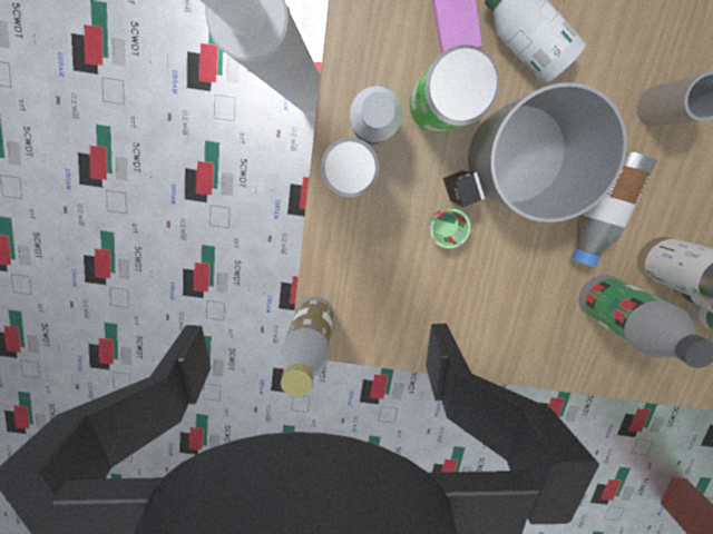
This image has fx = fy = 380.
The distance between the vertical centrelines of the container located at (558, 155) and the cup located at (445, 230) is 11.9 cm.
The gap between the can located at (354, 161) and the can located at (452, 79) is 6.3 cm.
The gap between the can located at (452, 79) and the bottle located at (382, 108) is 1.9 cm.
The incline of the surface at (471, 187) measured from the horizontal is 0 deg.
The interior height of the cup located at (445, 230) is 3.2 cm.
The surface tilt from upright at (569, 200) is 3 deg.
